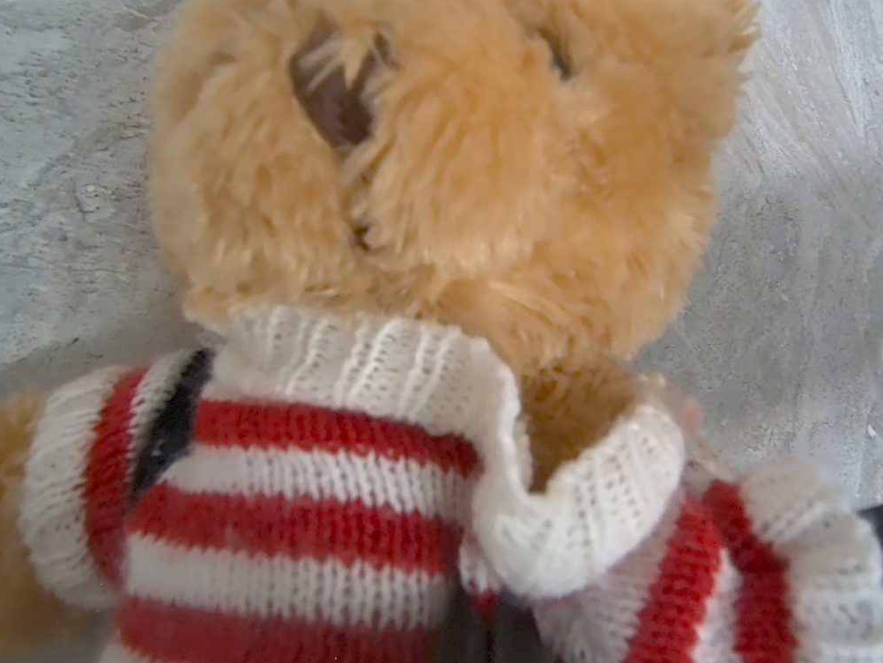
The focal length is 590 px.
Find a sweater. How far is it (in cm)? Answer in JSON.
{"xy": [272, 489], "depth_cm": 8.5}
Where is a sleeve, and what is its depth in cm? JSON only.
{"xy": [96, 423], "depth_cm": 10.6}
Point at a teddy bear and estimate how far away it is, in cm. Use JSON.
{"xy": [384, 503], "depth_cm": 8.4}
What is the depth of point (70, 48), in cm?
16.2
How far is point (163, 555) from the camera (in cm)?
8.8
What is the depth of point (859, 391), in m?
0.312
